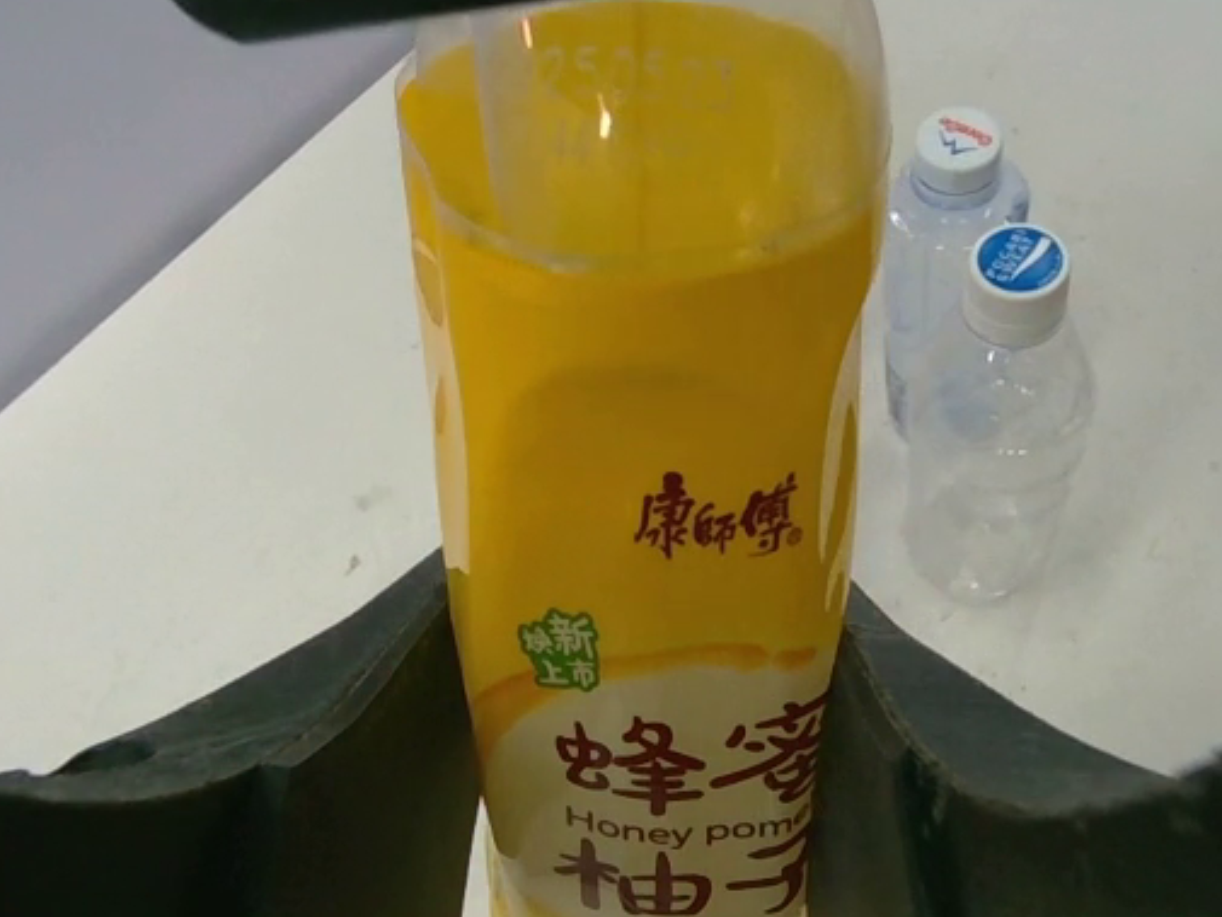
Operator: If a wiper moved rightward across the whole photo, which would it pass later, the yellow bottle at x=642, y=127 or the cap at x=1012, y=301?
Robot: the cap
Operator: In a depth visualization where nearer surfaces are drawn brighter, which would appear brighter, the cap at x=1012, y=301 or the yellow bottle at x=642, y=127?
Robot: the yellow bottle
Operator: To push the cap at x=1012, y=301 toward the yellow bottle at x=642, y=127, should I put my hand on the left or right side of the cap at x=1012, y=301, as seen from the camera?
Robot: right
